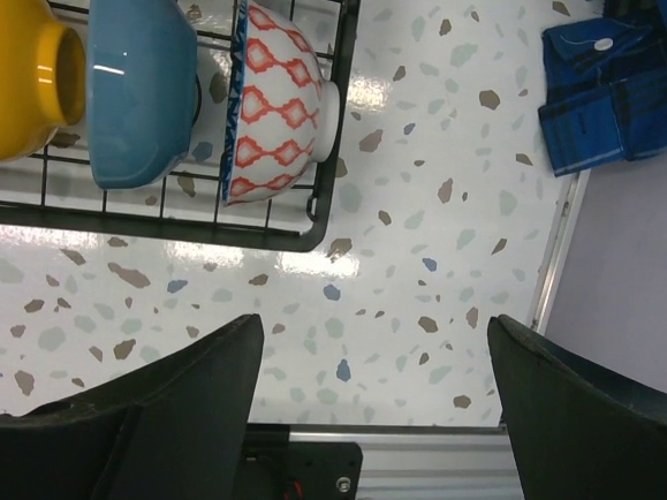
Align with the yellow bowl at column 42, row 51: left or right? The yellow bowl at column 42, row 51? left.
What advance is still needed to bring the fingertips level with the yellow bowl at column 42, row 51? About 138 millimeters, forward only.
